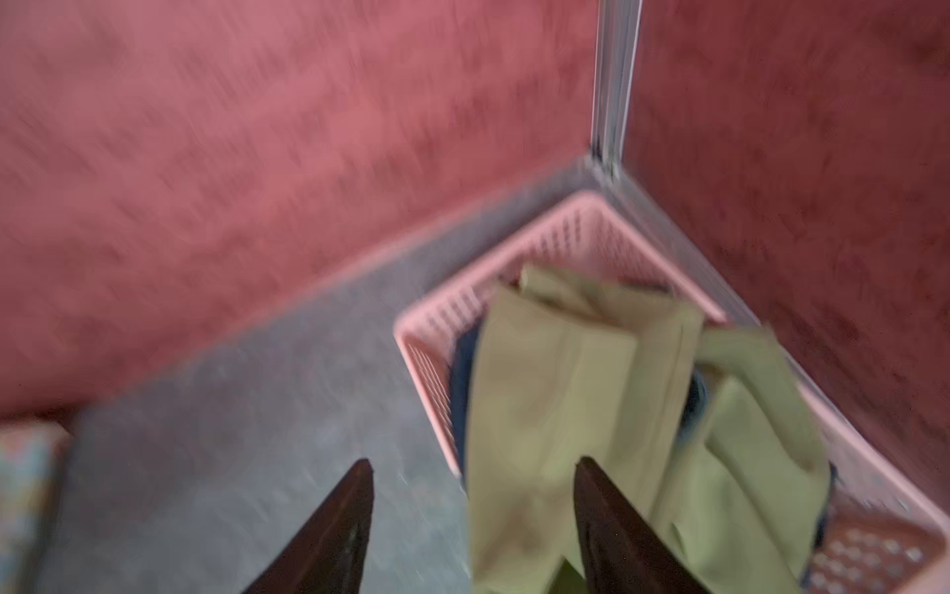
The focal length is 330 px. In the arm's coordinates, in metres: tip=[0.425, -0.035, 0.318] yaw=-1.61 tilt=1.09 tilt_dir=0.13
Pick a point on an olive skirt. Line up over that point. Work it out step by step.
Olive skirt: pixel (555, 401)
Going straight down, the gripper lands at: (538, 510)
Offset right in the image ~ 0.019 m
Offset up in the image ~ 0.057 m
Image right, in the arm's axes = (cos(yaw), sin(yaw)) = (cos(-1.61), sin(-1.61)) = (-0.039, -0.999)
Image up, in the arm's axes = (-sin(yaw), cos(yaw)) = (0.999, -0.039)
Move = offset right * image right + offset up * image up = 0.019 * (-0.039, -0.999) + 0.057 * (0.999, -0.039) = (0.056, -0.021) m
Target = tip + move = (0.425, -0.035) + (0.056, -0.021) = (0.481, -0.056) m
Distance to move = sqrt(0.056**2 + (-0.021)**2) = 0.060 m
Lined up before the move (within 0.02 m)? 0.060 >= 0.02, so no
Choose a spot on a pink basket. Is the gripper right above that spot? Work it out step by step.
Pink basket: pixel (437, 349)
Going straight down, the gripper lands at: (538, 510)
Offset right in the image ~ -0.116 m
Offset up in the image ~ 0.158 m
Image right, in the arm's axes = (cos(yaw), sin(yaw)) = (cos(-1.61), sin(-1.61)) = (-0.039, -0.999)
Image up, in the arm's axes = (-sin(yaw), cos(yaw)) = (0.999, -0.039)
Move = offset right * image right + offset up * image up = -0.116 * (-0.039, -0.999) + 0.158 * (0.999, -0.039) = (0.162, 0.110) m
Target = tip + move = (0.425, -0.035) + (0.162, 0.110) = (0.587, 0.075) m
Distance to move = sqrt(0.162**2 + 0.110**2) = 0.196 m
Lined up (within 0.02 m)? 0.196 >= 0.02, so no
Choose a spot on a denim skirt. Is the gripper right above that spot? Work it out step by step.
Denim skirt: pixel (463, 375)
Going straight down, the gripper lands at: (538, 510)
Offset right in the image ~ -0.070 m
Offset up in the image ~ 0.108 m
Image right, in the arm's axes = (cos(yaw), sin(yaw)) = (cos(-1.61), sin(-1.61)) = (-0.039, -0.999)
Image up, in the arm's axes = (-sin(yaw), cos(yaw)) = (0.999, -0.039)
Move = offset right * image right + offset up * image up = -0.070 * (-0.039, -0.999) + 0.108 * (0.999, -0.039) = (0.111, 0.066) m
Target = tip + move = (0.425, -0.035) + (0.111, 0.066) = (0.536, 0.031) m
Distance to move = sqrt(0.111**2 + 0.066**2) = 0.129 m
Lined up (within 0.02 m)? 0.129 >= 0.02, so no
